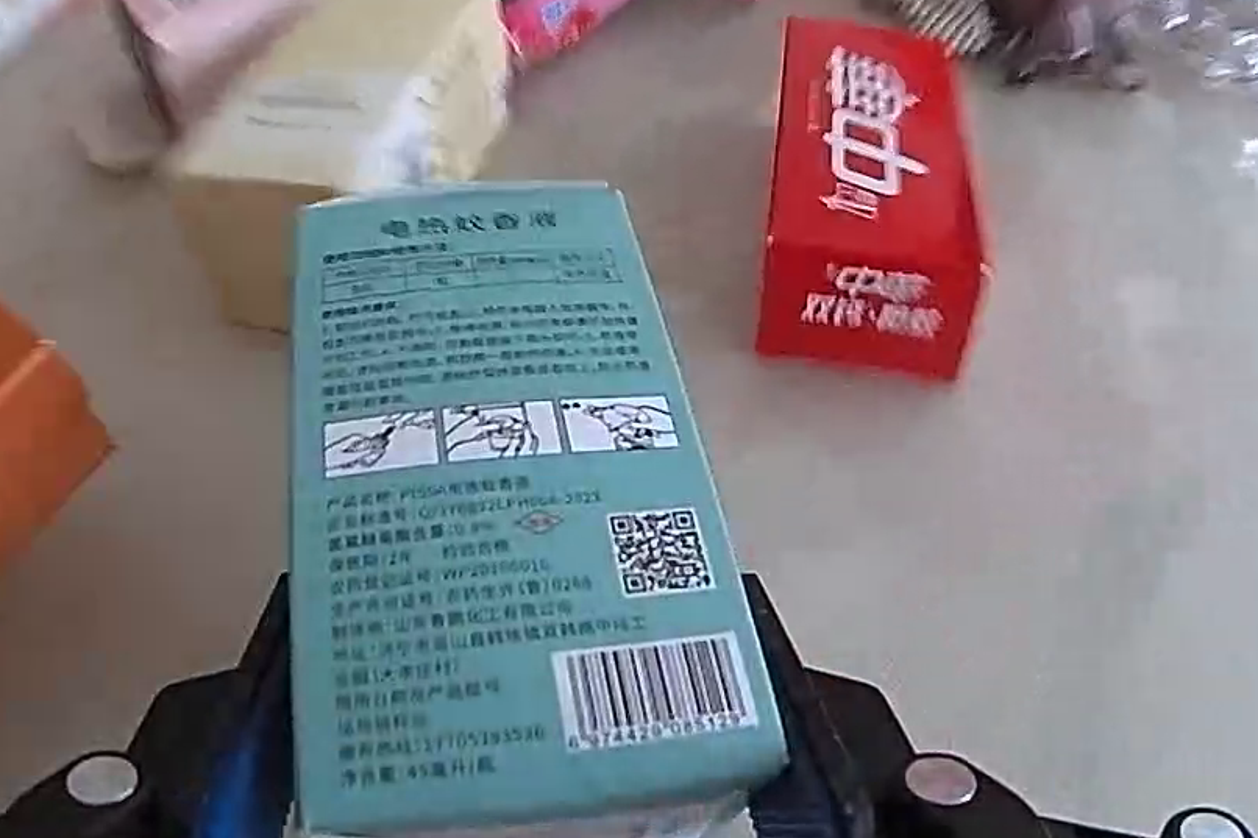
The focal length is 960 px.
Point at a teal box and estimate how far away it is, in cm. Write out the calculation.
Position in the image: (508, 484)
Edge pixels: (287, 555), (722, 509)
Span in pixels = √((722 − 287)² + (555 − 509)²) = 437 px
Real span ≈ 4.1 cm
Distance = focal length × real span / span in pixels = 960 × 4.1 / 437 = 9.0 cm
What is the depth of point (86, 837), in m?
0.07
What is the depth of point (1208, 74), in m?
0.28
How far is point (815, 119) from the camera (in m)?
0.20
